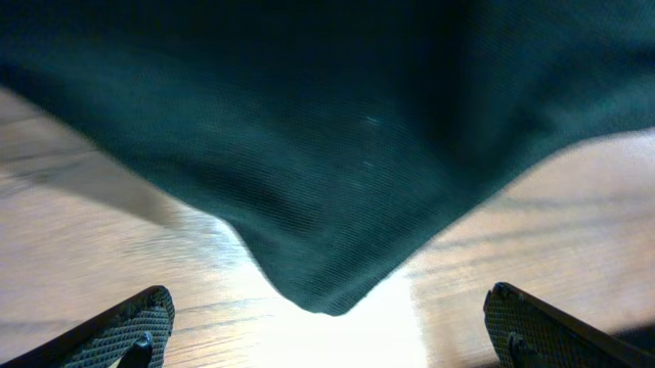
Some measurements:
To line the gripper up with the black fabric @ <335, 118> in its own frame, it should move 0.2 cm to the right and 4.7 cm up.
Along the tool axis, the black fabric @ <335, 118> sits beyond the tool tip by 2.3 cm.
